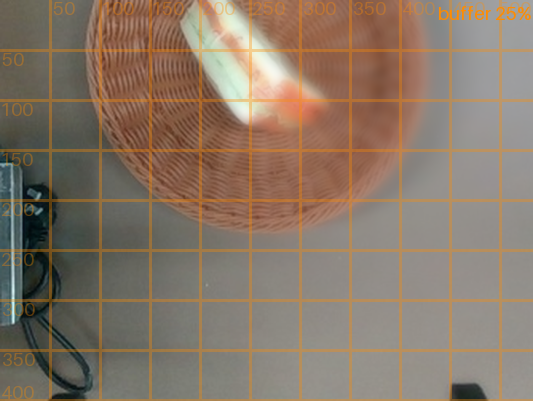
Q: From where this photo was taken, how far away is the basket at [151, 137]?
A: Its depth is about 0.591 m.
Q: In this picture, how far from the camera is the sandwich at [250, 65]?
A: 0.479 m.
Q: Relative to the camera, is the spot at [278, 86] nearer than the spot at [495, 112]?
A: yes
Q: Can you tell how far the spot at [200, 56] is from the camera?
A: Maybe 0.520 m.
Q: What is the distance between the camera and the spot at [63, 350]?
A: 0.705 m.
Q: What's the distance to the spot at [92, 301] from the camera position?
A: The spot at [92, 301] sits about 0.684 m away.
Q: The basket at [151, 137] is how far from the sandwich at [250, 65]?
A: approx 0.152 m
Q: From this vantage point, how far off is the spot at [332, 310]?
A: Roughly 0.647 m from the viewpoint.
